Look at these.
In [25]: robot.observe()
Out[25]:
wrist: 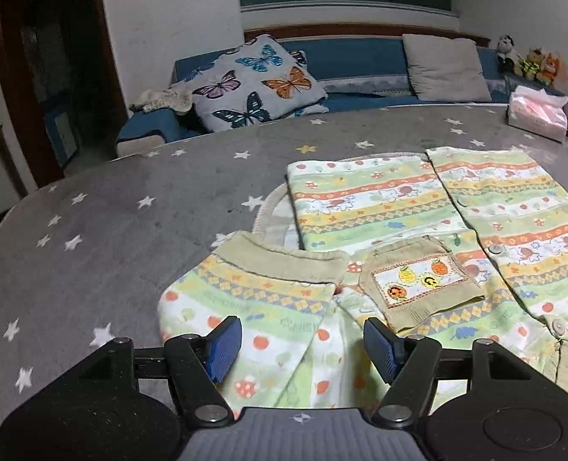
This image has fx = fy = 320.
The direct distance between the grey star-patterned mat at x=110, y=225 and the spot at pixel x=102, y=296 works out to 11.1 cm.
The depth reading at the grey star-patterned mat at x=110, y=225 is 31.3 cm.
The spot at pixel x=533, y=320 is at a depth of 15.4 cm.
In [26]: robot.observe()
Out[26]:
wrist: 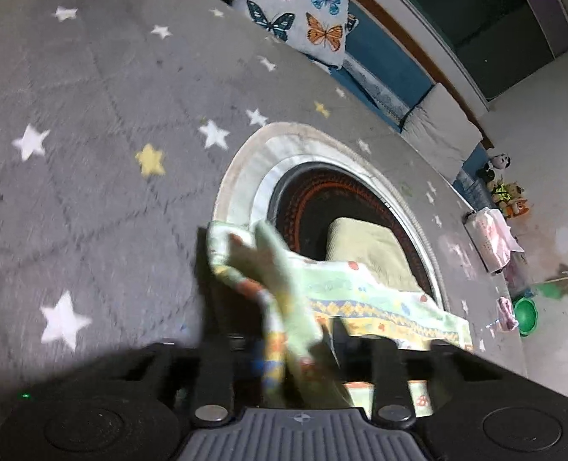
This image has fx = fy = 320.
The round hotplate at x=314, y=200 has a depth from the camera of 26.9 cm.
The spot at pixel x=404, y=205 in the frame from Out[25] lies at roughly 28.2 cm from the camera.
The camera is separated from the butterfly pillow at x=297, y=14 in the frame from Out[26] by 113.2 cm.
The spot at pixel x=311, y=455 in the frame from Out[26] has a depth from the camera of 4.5 cm.
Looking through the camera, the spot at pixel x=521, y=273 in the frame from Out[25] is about 19.4 cm away.
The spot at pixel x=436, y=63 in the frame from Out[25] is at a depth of 159.7 cm.
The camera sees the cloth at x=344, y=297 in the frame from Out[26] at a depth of 19.6 cm.
